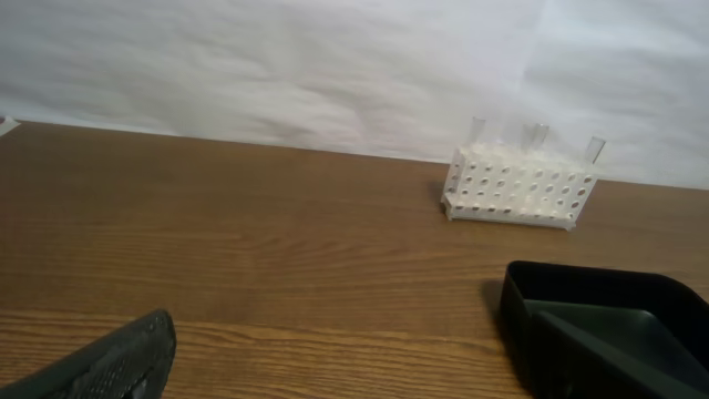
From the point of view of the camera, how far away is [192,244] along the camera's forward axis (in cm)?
38.1

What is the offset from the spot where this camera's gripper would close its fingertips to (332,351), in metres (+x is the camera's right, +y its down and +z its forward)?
(-0.012, 0.086, 0.192)

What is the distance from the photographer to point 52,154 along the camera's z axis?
1.680ft

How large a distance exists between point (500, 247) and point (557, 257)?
0.07 metres

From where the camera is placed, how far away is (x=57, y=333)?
0.901 feet

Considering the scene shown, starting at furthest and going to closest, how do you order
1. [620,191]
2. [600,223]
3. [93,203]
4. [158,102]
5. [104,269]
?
[620,191] > [158,102] > [600,223] > [93,203] > [104,269]

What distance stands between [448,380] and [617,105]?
579 millimetres

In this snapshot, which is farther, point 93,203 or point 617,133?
point 617,133

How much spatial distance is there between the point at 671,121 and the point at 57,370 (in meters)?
0.84

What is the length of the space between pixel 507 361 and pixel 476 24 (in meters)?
0.47

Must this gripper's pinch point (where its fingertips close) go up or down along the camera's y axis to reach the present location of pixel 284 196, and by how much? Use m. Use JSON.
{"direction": "up", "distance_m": 0.041}

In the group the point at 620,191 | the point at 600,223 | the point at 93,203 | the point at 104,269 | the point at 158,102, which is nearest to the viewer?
the point at 104,269

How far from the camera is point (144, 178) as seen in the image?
484 mm

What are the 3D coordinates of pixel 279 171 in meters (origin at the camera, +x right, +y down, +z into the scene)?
(-0.104, -0.045, 0.546)

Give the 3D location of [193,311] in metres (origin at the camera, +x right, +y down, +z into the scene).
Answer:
(-0.132, 0.095, 0.305)

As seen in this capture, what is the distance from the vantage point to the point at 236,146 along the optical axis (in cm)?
60.4

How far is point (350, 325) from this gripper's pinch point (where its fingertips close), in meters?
0.23

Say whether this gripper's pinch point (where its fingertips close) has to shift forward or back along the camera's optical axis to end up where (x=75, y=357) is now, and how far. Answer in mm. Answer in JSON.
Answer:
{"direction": "back", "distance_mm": 27}

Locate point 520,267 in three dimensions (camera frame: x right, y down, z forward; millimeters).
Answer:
(167, 65, 346)

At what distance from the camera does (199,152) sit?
1.874 feet

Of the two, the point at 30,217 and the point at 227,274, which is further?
the point at 30,217

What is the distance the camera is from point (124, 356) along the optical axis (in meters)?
0.08

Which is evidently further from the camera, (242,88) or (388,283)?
(242,88)

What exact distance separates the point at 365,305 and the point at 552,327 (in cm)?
26.1

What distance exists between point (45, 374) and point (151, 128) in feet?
2.09

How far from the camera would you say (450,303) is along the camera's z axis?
0.35 metres

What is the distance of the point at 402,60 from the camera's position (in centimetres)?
56.1
